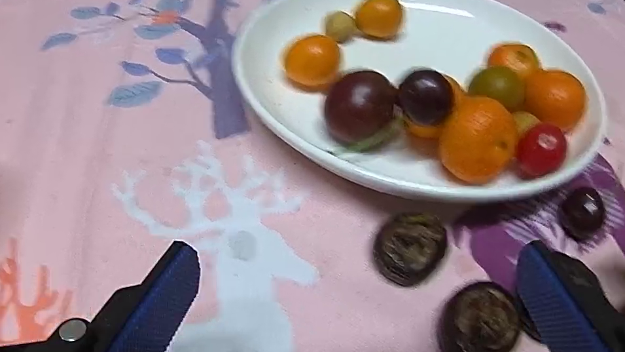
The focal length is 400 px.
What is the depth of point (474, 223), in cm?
20.4
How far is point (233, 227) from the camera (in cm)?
18.9
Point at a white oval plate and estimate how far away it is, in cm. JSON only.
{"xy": [451, 28], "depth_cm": 34.2}
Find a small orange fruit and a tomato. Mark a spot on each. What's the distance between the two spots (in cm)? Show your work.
Small orange fruit: pixel (477, 143), depth ≈ 19.2 cm
Tomato: pixel (542, 149), depth ≈ 19.7 cm
Gap in the image plane ≈ 3.9 cm
Depth gap = 19.7 - 19.2 = 0.5 cm
Straight-line distance = √(gap in the image plane² + depth gap²) = √(3.9² + 0.5²) = 3.9 cm
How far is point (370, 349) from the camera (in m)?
0.152
